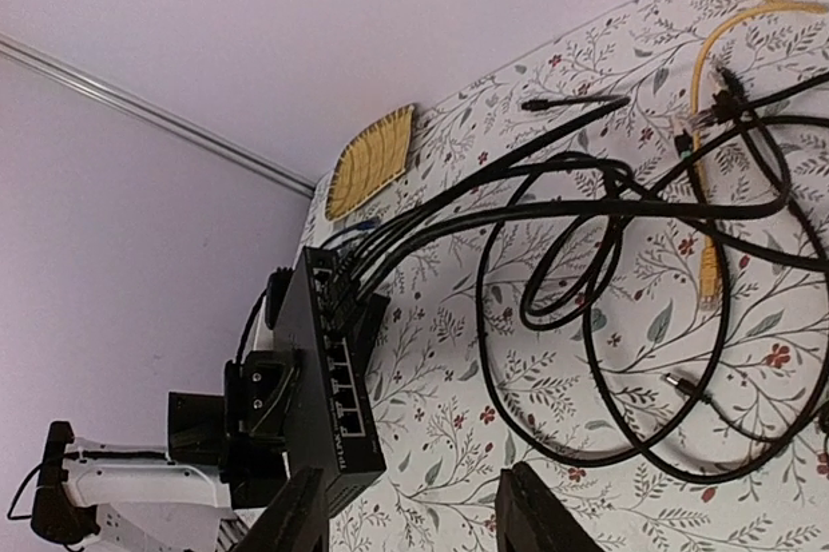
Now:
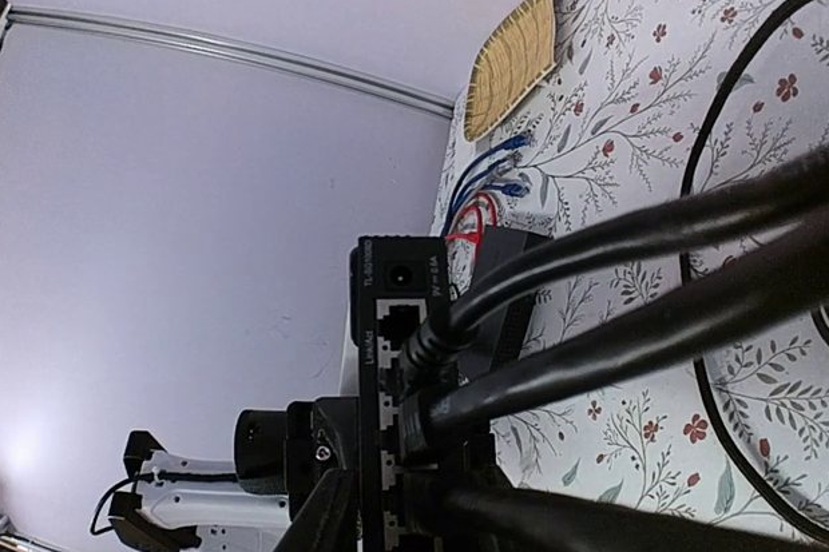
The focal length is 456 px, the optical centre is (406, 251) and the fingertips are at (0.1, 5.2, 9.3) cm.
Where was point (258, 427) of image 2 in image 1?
[185, 400]
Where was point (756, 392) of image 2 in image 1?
[523, 387]
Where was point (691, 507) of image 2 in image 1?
[490, 465]
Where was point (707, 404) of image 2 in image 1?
[493, 398]
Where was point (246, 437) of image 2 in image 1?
[176, 407]
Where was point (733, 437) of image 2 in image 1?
[511, 416]
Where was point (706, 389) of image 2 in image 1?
[492, 389]
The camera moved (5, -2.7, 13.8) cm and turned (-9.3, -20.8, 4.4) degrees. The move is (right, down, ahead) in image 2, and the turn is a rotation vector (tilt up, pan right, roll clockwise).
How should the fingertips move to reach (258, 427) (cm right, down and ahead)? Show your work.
Same point in image 1: (185, 400)
Lens distortion: too large to triangulate
Depth ≈ 26.9 cm
Right of the camera ≈ -9.5 cm
Down from the camera ≈ 11.3 cm
Offset = (right, down, depth) - fingertips = (-9.5, 11.3, 26.9) - (0.1, 5.2, 9.3) = (-9.6, 6.1, 17.6) cm
If I closed now, would that point be between the fingertips? no
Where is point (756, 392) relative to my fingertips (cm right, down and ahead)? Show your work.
Same point in image 1: (523, 387)
Lens distortion: too large to triangulate
Depth ≈ 17.8 cm
Right of the camera ≈ 17.9 cm
Down from the camera ≈ 7.2 cm
Offset = (right, down, depth) - fingertips = (17.9, 7.2, 17.8) - (0.1, 5.2, 9.3) = (17.8, 2.0, 8.5) cm
If I closed now, would that point be between the fingertips? no
